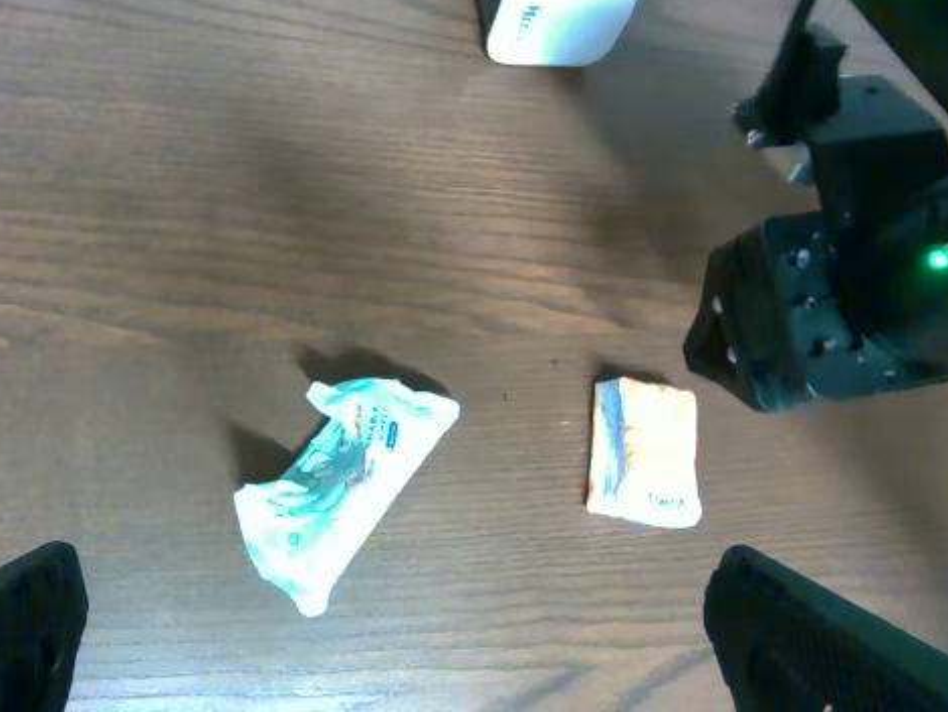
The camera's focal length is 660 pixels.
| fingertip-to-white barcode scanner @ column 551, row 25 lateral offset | 3.8 inches to the right |
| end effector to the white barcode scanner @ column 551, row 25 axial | 15.0 inches |
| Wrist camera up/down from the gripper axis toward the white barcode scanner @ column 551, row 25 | up |
